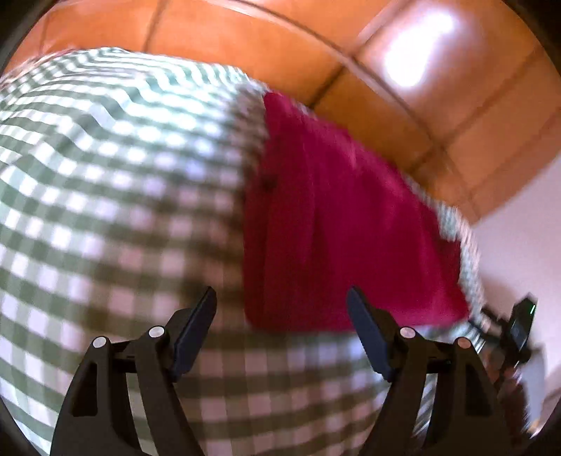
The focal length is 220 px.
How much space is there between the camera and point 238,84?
0.28m

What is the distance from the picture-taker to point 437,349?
0.201ft

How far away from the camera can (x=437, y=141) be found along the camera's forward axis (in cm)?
47.3

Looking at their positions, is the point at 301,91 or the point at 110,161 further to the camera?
the point at 301,91

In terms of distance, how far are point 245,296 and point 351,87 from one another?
0.48 metres

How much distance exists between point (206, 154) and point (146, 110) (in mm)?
85

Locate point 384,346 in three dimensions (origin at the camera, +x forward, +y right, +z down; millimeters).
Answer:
(67, 40, 41)

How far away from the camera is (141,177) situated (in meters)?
0.13

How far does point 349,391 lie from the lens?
0.14 m

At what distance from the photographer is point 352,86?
37.3cm

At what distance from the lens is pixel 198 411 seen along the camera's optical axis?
0.263 feet

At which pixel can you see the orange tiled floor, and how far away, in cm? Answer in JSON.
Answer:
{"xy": [280, 52], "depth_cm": 31.4}

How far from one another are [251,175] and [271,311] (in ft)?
0.39

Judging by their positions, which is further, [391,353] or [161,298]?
[161,298]

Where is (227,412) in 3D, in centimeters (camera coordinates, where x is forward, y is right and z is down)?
(8.8, -2.9, 9.8)

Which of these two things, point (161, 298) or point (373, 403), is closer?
point (161, 298)

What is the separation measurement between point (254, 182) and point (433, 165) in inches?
26.63

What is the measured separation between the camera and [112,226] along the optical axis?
103 millimetres
